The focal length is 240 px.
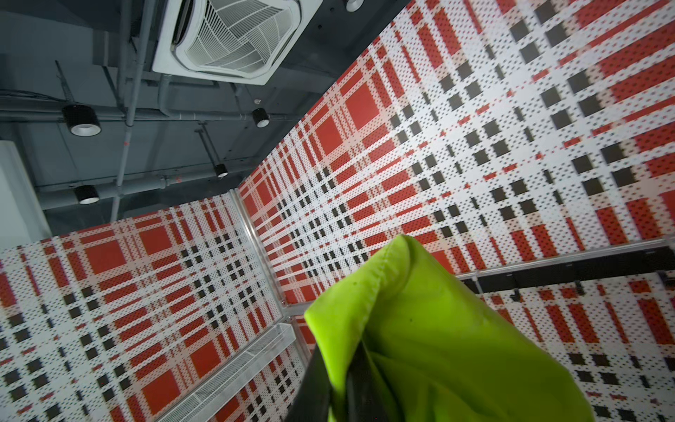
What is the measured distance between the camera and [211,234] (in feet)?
2.760

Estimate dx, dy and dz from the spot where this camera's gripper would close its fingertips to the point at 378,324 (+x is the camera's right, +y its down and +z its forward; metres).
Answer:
(0.018, -0.001, 0.012)

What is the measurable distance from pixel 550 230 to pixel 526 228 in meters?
0.031

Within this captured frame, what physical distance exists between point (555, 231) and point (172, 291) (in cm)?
94.4

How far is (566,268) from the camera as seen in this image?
1.179ft

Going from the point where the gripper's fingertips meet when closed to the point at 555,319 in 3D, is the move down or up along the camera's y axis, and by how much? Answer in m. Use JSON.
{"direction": "down", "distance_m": 0.139}

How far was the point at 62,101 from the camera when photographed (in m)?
1.677

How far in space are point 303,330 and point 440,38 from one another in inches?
36.98

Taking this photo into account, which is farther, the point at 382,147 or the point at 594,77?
the point at 382,147

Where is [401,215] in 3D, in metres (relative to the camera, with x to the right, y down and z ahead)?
(0.137, 0.020, 0.535)

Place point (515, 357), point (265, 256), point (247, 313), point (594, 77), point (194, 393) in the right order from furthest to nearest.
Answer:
point (265, 256), point (247, 313), point (194, 393), point (594, 77), point (515, 357)

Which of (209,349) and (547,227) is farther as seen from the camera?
(209,349)

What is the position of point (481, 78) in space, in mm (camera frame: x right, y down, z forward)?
(230, -196, 388)

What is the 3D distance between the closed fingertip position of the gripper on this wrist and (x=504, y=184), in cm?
42.8

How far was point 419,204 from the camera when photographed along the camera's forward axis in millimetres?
505

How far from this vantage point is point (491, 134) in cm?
39.8

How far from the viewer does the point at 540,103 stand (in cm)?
35.3

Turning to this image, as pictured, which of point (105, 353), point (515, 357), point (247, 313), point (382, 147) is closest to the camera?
point (515, 357)

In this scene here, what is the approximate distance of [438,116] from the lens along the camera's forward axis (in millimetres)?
438

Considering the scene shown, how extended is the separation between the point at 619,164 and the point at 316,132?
1.801ft

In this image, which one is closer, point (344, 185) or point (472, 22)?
point (472, 22)

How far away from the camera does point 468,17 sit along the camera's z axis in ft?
1.240

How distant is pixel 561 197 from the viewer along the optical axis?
0.366 meters

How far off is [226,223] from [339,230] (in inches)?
19.19

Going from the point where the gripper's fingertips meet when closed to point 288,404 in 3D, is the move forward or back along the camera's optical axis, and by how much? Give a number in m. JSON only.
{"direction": "back", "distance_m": 0.036}

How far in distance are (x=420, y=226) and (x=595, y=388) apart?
1.299 feet

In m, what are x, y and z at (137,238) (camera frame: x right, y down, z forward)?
(-0.604, 0.088, 0.696)
